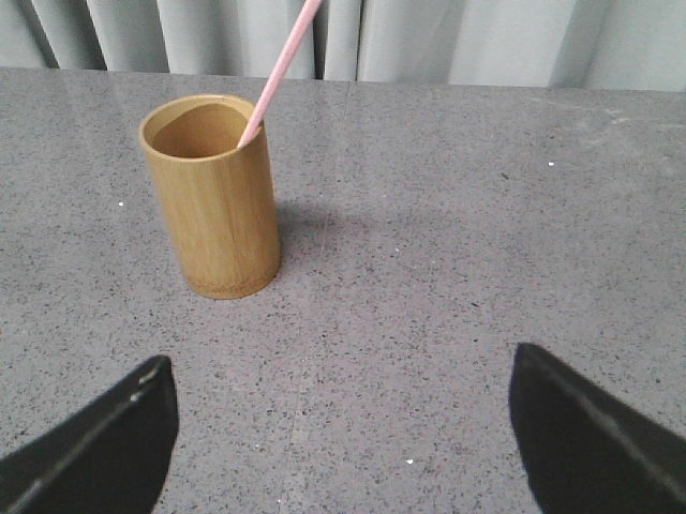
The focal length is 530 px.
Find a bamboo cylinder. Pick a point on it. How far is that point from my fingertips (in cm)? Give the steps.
Where the fingertips would meet: pixel (353, 389), depth: about 11.7 cm
Bamboo cylinder: pixel (215, 190), depth: about 32.3 cm
Ahead = object depth - fingertip depth = 32.3 - 11.7 = 20.6 cm
Right of the fingertips: about -7.8 cm
Down from the fingertips: about -6.5 cm
Straight-line distance = sqrt(ahead^2 + right^2 + down^2) = sqrt(20.6^2 + (-7.8)^2 + (-6.5)^2) = 23.0 cm
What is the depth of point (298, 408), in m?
0.334
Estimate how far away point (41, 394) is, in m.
0.340
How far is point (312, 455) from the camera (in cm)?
31.2
